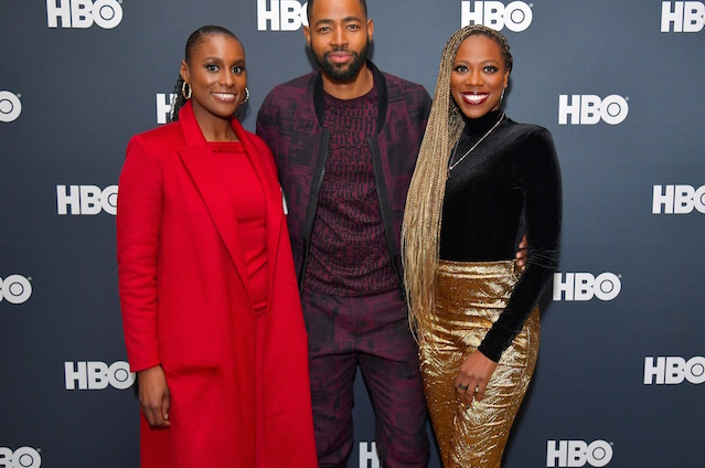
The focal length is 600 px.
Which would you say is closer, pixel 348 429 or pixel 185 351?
pixel 185 351

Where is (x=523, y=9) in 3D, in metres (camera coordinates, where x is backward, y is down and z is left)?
(-2.22, -0.83, -0.63)

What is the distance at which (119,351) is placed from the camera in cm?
237

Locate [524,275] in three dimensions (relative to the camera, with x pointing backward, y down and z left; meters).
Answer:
(-1.64, 0.11, -0.47)

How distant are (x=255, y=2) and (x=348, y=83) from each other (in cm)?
62

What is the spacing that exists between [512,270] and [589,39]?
1.07m

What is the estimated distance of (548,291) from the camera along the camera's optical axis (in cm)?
240

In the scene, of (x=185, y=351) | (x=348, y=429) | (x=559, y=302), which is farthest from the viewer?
(x=559, y=302)

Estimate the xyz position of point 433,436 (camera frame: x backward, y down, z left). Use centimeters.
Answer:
(-249, 83, -33)

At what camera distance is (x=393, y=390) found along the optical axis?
191 cm

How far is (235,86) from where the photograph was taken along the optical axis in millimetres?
1665

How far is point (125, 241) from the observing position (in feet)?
5.15

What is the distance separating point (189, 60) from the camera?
169cm

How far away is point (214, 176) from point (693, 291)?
1.93 meters

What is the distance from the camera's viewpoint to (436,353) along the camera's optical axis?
1.78 metres

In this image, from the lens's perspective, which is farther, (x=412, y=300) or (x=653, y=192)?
(x=653, y=192)

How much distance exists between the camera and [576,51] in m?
2.25

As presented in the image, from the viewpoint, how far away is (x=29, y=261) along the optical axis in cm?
230

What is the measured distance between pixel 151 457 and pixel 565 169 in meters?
1.75

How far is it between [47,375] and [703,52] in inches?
110

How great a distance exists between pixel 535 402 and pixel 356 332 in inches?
39.5

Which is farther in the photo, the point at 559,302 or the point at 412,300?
the point at 559,302

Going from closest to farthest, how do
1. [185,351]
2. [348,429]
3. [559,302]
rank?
[185,351], [348,429], [559,302]
